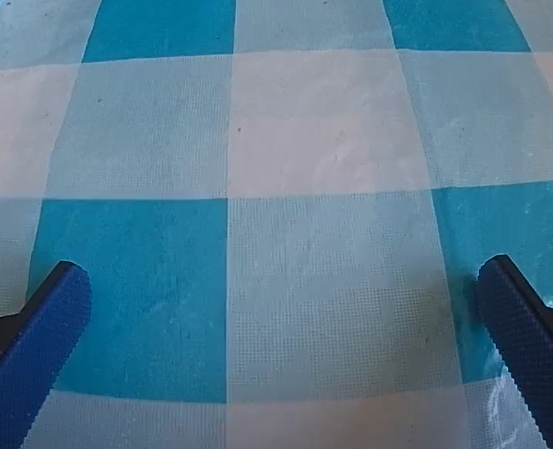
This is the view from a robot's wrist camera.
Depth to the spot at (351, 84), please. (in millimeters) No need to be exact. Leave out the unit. 147
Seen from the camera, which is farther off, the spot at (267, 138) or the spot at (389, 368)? spot at (267, 138)
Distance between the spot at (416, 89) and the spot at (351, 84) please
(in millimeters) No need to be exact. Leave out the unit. 22
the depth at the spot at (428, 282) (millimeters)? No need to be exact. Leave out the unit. 119
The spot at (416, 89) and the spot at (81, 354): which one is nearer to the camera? spot at (81, 354)
